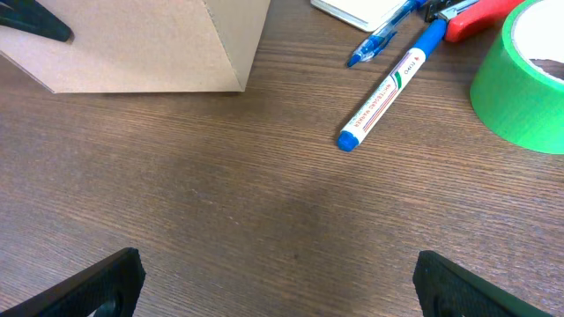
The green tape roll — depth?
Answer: 0.165 meters
